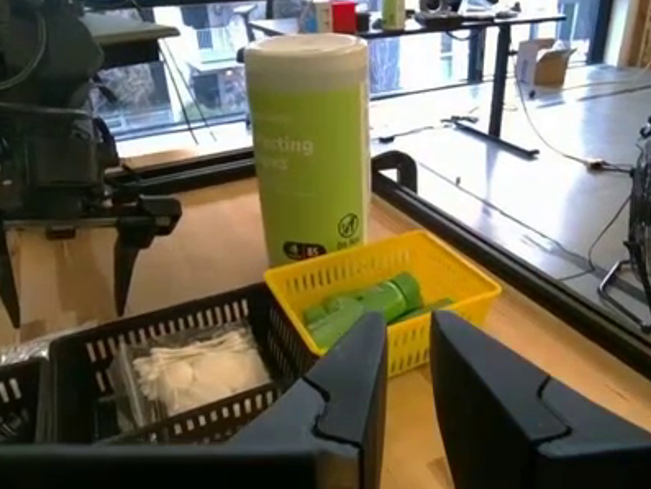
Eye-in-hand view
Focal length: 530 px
is the camera less than 4.5 m away from pixel <435, 182>
Answer:
yes
is the camera less than 2.2 m away from pixel <437, 128>
Answer:
no
is the camera less than 0.18 m away from pixel <315, 329>
Answer:
no
is the camera less than 3 m away from pixel <650, 74>
Answer:
no
is the camera less than 0.2 m away from pixel <171, 215>
Answer:
no
is the camera less than 8.8 m away from pixel <414, 114>
Answer:
yes
How far is pixel <17, 20> from where the picture was taken?
Answer:
~0.39 m
Measure pixel <17, 20> to pixel <414, 114>, straight line.
Answer:
~3.66 m
